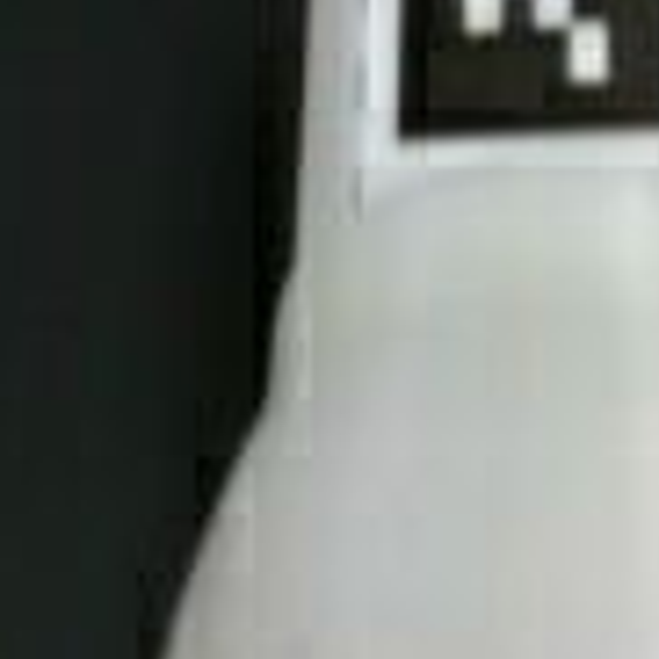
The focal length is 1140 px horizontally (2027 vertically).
Compute the norm of the vector from the point at (300, 597) to the point at (184, 481). Give it in cm. Just the number.
5.6
how much further back is the point at (184, 481) compared to the point at (300, 597)
Give it in cm. Just the number.
5.5
which one closer to camera, the point at (590, 322) or the point at (191, 213)?
point at (590, 322)
From where the camera stands, is the point at (648, 604) or the point at (191, 184) closer?
point at (648, 604)
Tell me how far into the scene the point at (358, 626) sits, measured from the camera. Give it in cm. Just the number.
6.4
Could you tell me how far apart the point at (191, 184) and the point at (191, 213) really are in cm? Just the number.
0.2
Tell me the distance between the point at (590, 322) and the point at (648, 604). Give it in cm. Just the number.
1.2
